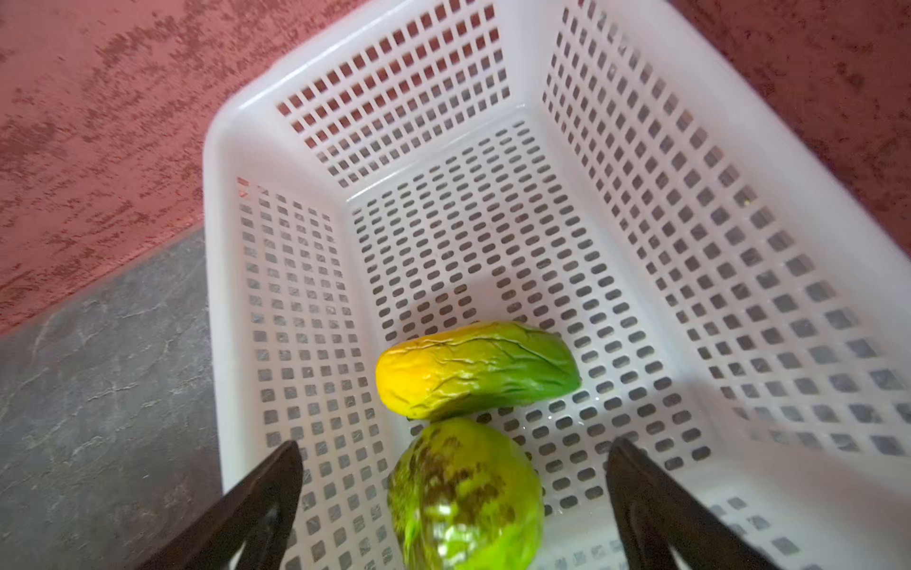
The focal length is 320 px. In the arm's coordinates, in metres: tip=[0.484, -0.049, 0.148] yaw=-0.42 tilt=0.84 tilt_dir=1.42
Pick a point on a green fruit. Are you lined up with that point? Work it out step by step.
Green fruit: at (468, 492)
Going straight down, the gripper lands at: (491, 438)
Error right in the image ≈ -0.009 m
Error up in the image ≈ -0.019 m
Image right, in the arm's axes = (cos(yaw), sin(yaw)) = (cos(-0.42), sin(-0.42)) = (0.913, -0.408)
Image up, in the arm's axes = (-sin(yaw), cos(yaw)) = (0.408, 0.913)
Move = error right × image right + error up × image up = -0.009 × (0.913, -0.408) + (-0.019) × (0.408, 0.913) = (-0.016, -0.014) m
Target = tip + move = (0.484, -0.049) + (-0.016, -0.014) = (0.468, -0.063) m
Distance to move = √((-0.016)² + (-0.014)²) = 0.021 m
Lined up (within 0.02 m)? 0.021 ≥ 0.02, so no
